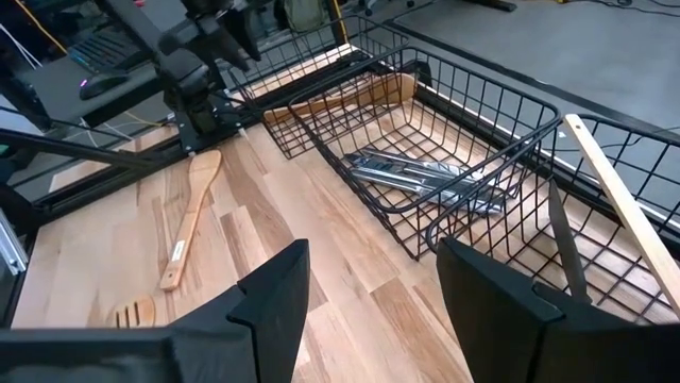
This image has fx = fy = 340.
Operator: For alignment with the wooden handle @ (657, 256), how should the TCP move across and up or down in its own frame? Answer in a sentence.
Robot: The horizontal and vertical correction to target the wooden handle @ (657, 256) is 8.8 in to the right and 3.1 in down.
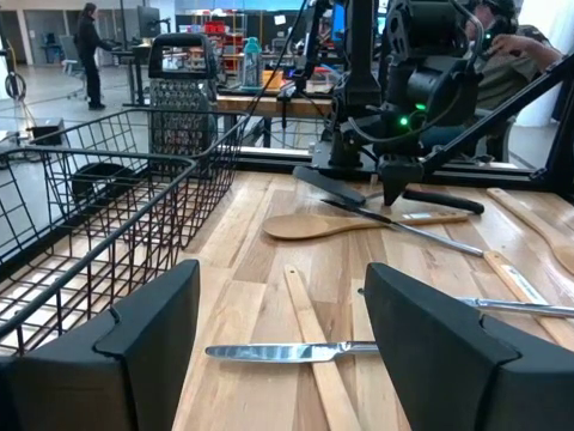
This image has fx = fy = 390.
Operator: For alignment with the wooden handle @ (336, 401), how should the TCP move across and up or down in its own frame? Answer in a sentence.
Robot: The horizontal and vertical correction to target the wooden handle @ (336, 401) is 2.0 in to the right and 6.2 in down.
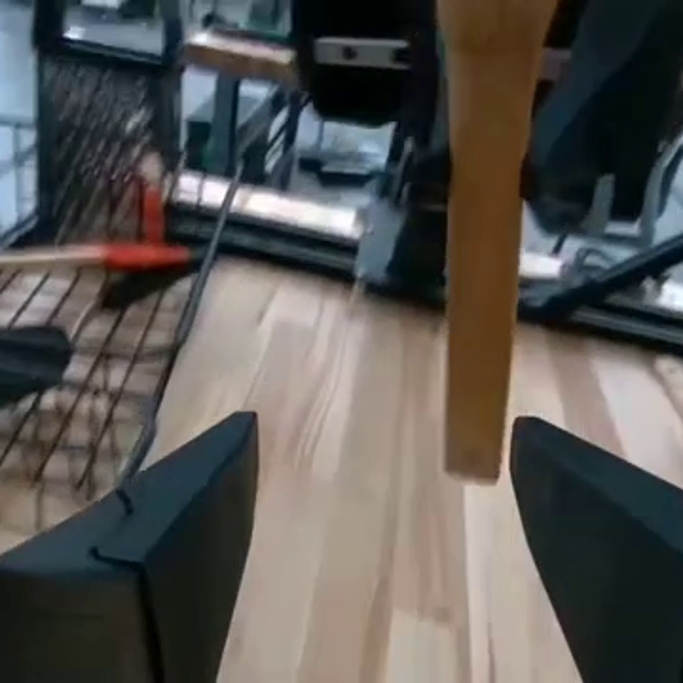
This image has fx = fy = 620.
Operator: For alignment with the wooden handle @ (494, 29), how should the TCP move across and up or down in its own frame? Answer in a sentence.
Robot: The horizontal and vertical correction to target the wooden handle @ (494, 29) is 1.0 in to the right and 3.0 in up.
